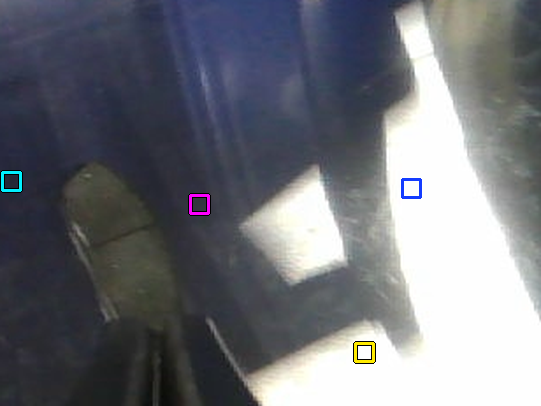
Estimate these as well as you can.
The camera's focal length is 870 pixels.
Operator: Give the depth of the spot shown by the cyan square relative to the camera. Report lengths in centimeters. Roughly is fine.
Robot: 41 cm
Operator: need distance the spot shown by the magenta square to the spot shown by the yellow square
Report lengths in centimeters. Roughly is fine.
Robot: 10 cm
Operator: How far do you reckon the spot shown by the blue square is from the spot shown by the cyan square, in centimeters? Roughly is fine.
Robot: 19 cm
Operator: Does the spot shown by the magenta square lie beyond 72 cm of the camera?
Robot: no
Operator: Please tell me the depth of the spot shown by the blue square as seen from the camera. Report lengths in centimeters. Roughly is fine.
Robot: 43 cm
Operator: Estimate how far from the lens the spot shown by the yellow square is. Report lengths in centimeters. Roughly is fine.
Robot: 36 cm
